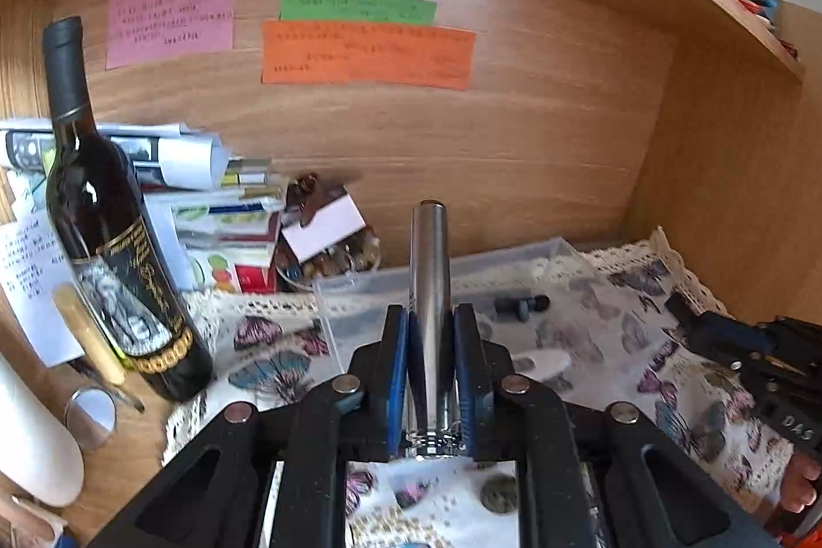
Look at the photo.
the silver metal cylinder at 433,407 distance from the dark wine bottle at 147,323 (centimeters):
21
